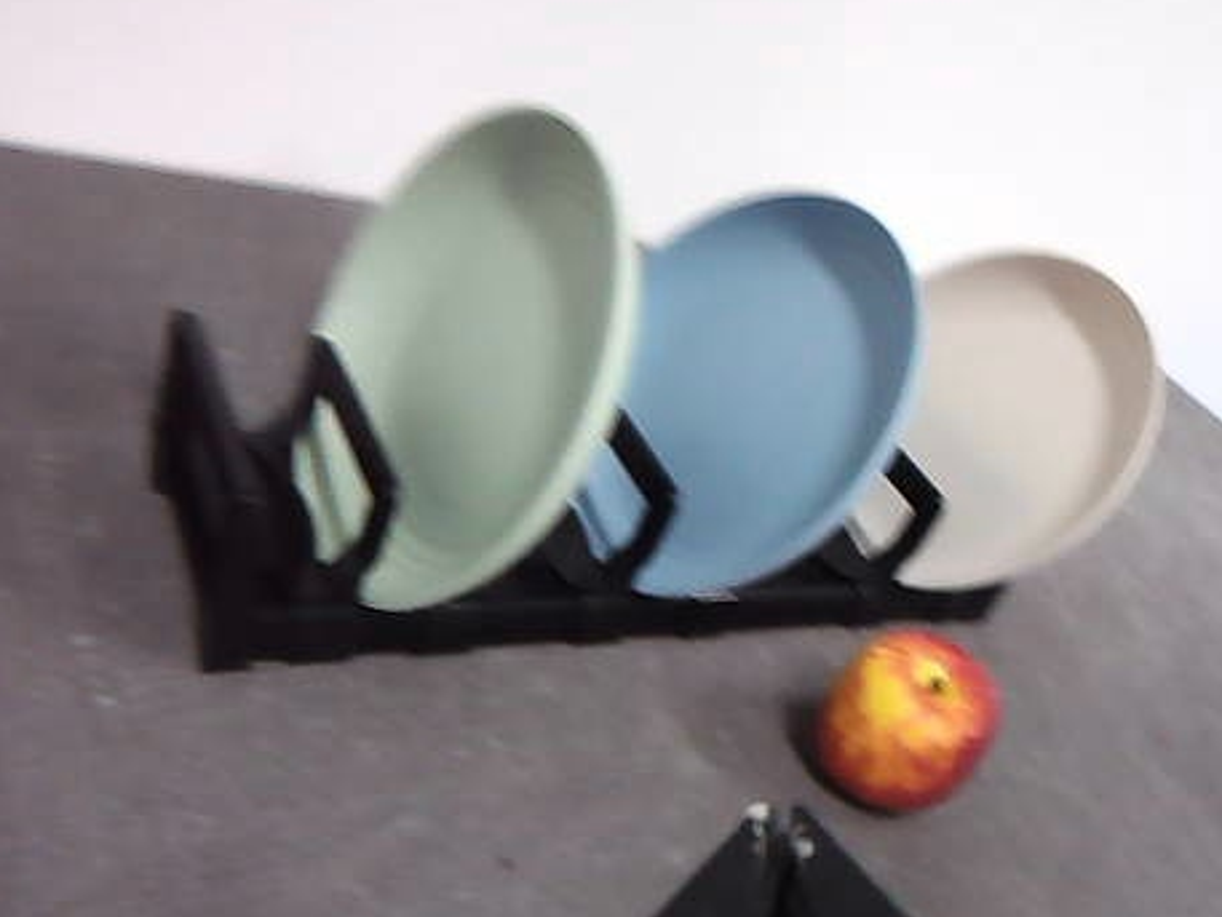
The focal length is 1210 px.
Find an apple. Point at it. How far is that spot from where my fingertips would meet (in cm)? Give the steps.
Where the fingertips would meet: pixel (778, 848), depth ≈ 13.3 cm
Apple: pixel (907, 723), depth ≈ 47.4 cm
Ahead = object depth − fingertip depth = 47.4 − 13.3 = 34.1 cm
Right of the fingertips ≈ 5.0 cm
Down from the fingertips ≈ 2.0 cm
Distance = √(ahead² + right² + down²) = √(34.1² + 5.0² + 2.0²) = 34.5 cm
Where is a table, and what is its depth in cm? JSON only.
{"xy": [228, 846], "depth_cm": 38.5}
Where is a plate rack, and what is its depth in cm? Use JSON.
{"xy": [239, 533], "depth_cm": 40.8}
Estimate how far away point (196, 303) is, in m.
0.61
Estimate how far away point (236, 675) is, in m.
0.44
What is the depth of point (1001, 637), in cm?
65.6
